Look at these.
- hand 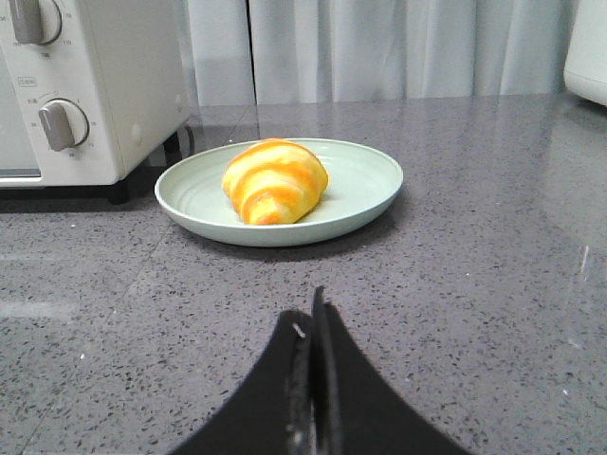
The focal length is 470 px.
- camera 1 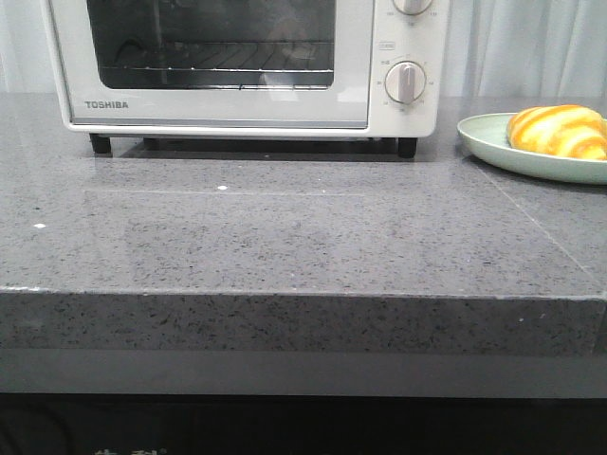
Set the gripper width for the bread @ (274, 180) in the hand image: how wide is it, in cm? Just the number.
7.7
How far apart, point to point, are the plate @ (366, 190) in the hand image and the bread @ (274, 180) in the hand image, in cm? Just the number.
9.3
